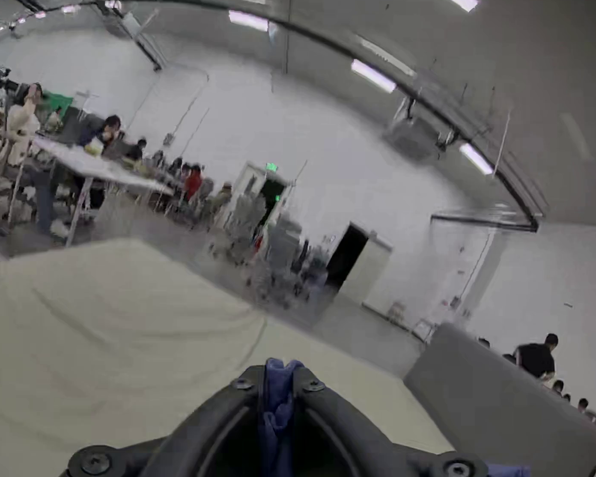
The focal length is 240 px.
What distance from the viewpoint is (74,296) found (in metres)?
0.520

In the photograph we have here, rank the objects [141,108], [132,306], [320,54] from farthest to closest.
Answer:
[141,108] → [320,54] → [132,306]

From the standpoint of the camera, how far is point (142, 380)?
0.446 meters

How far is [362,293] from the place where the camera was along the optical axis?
24.717ft

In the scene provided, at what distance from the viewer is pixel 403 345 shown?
5.166 metres

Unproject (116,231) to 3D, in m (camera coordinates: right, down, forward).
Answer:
(-2.154, -0.136, 2.387)

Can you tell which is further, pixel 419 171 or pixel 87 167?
pixel 419 171

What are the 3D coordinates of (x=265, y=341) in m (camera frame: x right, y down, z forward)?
(-0.146, 0.462, 1.027)

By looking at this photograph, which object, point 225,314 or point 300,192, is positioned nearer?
point 225,314

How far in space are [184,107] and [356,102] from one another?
533.3 cm

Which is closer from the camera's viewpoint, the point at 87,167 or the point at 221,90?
the point at 87,167

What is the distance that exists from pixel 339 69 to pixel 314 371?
699.3cm

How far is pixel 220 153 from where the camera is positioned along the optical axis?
681.2 centimetres

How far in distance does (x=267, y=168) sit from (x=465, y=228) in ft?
23.642

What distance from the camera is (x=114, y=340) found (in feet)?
1.636

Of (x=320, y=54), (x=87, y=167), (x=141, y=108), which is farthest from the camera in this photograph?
(x=141, y=108)

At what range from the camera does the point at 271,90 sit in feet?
22.242

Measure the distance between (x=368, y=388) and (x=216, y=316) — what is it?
33.80 inches

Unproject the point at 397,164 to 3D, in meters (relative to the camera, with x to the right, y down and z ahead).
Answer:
(3.209, -2.422, 7.307)

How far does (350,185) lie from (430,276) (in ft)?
13.843

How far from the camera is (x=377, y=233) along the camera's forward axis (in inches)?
292.41

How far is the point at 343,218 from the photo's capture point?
23.943 ft

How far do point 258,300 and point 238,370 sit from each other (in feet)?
7.701
